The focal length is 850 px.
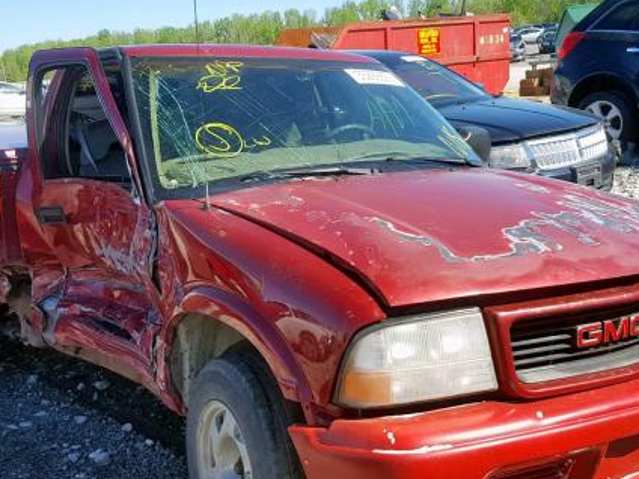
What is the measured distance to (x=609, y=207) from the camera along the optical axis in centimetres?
300

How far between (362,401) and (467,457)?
0.30 meters

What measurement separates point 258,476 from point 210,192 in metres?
1.09

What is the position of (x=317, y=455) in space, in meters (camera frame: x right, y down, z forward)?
(-0.01, 0.57, 2.25)

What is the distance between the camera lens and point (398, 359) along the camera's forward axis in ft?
7.33

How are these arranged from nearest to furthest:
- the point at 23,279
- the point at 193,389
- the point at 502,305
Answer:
the point at 502,305, the point at 193,389, the point at 23,279

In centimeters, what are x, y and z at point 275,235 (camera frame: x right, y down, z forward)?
(-14, -1, 262)

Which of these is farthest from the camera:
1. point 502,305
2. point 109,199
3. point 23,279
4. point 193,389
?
point 23,279

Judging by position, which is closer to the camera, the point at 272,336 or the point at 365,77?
the point at 272,336

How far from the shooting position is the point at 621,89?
10.1 m

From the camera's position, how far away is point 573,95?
10.4 metres

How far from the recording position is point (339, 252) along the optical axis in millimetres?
2433

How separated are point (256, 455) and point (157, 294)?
94 centimetres

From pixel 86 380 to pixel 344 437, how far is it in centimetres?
292

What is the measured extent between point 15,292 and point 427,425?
2.93 meters

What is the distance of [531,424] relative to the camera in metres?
2.25

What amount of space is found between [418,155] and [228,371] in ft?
4.67

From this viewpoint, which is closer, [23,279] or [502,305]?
[502,305]

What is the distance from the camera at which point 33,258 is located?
4.21m

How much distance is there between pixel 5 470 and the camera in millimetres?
3713

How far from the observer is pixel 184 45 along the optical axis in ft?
12.1

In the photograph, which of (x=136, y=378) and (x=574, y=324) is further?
(x=136, y=378)

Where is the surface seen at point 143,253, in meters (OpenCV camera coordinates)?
(-0.67, 0.05, 3.24)
